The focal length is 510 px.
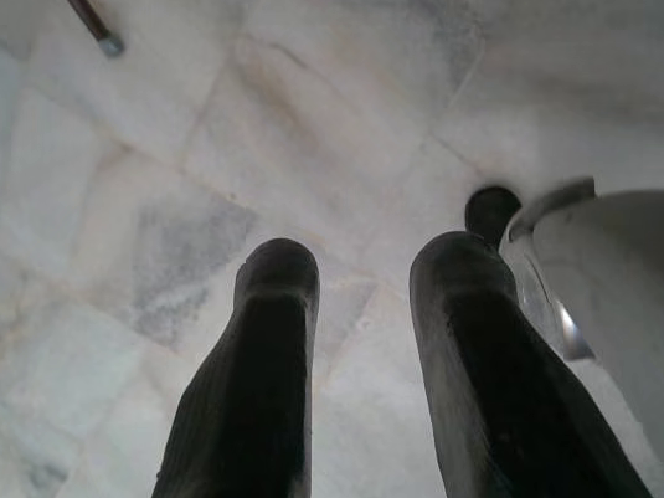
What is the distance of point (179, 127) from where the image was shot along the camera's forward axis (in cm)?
64.6

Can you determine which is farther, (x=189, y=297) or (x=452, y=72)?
(x=189, y=297)

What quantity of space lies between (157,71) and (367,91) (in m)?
0.28

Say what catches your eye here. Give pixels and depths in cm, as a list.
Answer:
- pale marble tiled floor (116,168): 67.6 cm

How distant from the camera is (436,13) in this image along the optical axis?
0.56 metres

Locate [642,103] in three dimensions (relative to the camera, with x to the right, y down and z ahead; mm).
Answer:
(331, -155, 536)

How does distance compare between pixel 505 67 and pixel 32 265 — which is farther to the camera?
pixel 32 265

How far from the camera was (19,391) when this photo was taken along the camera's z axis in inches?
30.96

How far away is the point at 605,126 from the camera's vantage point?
0.55 meters

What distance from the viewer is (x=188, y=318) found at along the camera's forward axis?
27.29 inches

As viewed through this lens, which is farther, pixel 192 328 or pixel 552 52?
pixel 192 328

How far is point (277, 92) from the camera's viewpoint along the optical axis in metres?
0.61

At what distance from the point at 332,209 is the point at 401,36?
21.5 centimetres

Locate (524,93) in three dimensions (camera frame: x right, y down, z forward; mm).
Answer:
(213, -172, 556)

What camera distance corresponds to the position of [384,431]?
0.66 meters

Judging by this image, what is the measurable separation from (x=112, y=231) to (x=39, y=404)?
0.32 meters

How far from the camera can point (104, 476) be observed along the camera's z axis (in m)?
0.78

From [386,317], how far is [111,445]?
474 millimetres
